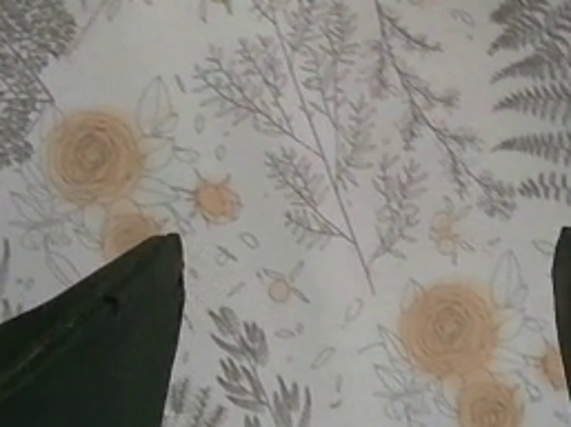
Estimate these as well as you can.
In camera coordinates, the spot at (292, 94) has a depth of 15.0 inches.
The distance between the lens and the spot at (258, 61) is 14.9 inches.
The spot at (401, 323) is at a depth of 15.3 inches.
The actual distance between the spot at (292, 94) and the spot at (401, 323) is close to 4.4 inches.
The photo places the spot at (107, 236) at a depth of 15.1 inches.
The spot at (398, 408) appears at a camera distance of 15.4 inches.
